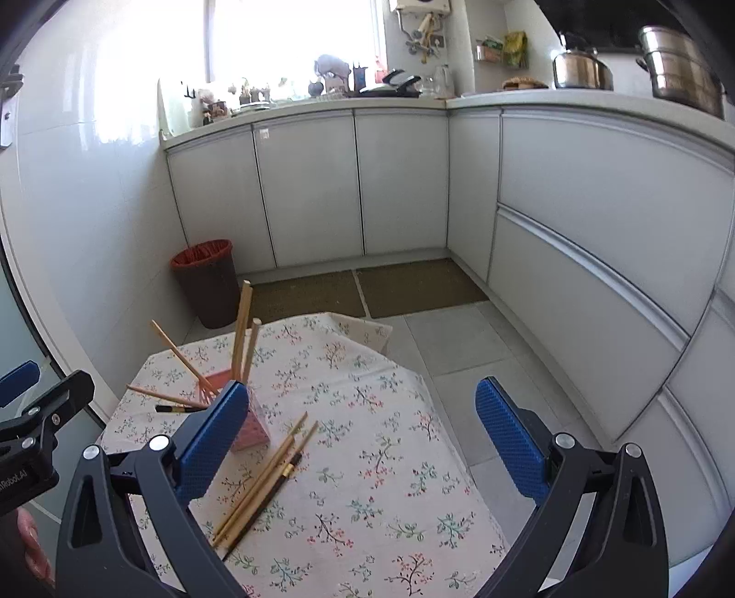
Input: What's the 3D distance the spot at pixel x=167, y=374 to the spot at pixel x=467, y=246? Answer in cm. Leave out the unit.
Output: 114.2
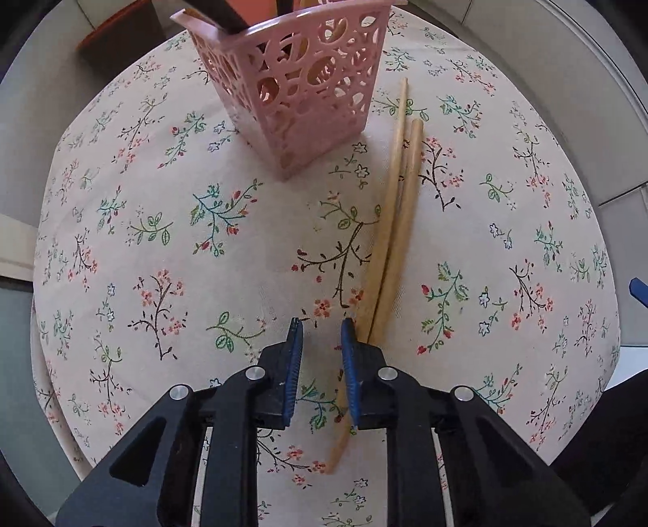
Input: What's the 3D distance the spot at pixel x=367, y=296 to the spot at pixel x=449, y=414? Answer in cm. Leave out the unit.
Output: 8.1
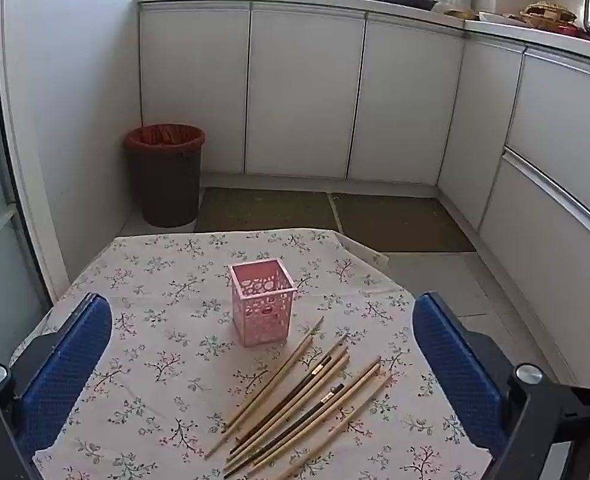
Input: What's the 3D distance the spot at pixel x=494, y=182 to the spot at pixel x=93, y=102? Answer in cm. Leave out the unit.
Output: 124.1
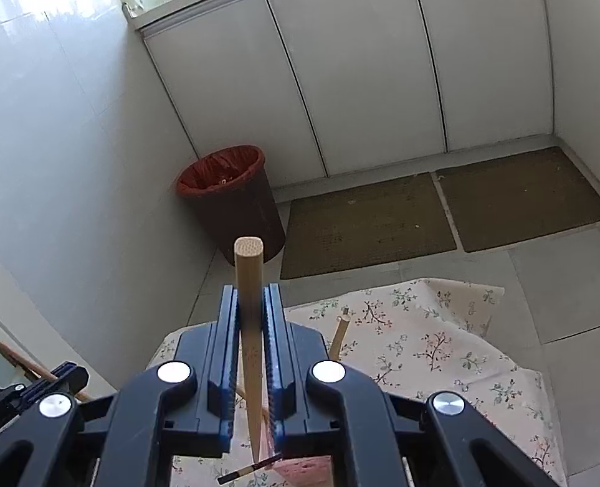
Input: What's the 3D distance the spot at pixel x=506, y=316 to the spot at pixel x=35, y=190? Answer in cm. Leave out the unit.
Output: 101.2
